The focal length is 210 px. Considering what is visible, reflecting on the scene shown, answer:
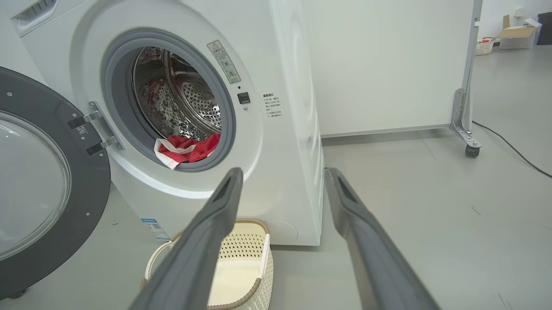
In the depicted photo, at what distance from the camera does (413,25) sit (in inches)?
26.42

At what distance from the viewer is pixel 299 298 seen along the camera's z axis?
45.3cm

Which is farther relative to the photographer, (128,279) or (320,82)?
(320,82)

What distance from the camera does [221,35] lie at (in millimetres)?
321

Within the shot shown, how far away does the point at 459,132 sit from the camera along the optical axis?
29.76 inches

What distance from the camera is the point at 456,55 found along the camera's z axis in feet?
2.267

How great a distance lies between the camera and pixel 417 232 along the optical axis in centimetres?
52.6

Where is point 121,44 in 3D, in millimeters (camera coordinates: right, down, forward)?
(-263, -192, 357)

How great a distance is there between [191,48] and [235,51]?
3.23 inches

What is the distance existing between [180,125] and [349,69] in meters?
0.622

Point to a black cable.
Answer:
[532, 165]

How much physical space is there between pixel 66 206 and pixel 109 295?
324 mm

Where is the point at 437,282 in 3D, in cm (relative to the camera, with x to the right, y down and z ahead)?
(33.2, 25.9, 41.6)

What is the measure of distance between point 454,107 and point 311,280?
0.814 meters

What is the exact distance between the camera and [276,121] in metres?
0.363

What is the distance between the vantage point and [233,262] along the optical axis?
56.1cm

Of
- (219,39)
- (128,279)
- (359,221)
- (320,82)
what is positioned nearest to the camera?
(359,221)

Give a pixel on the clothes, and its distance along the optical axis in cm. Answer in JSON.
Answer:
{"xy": [185, 148], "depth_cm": 53.5}

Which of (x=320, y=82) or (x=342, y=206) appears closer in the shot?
(x=342, y=206)
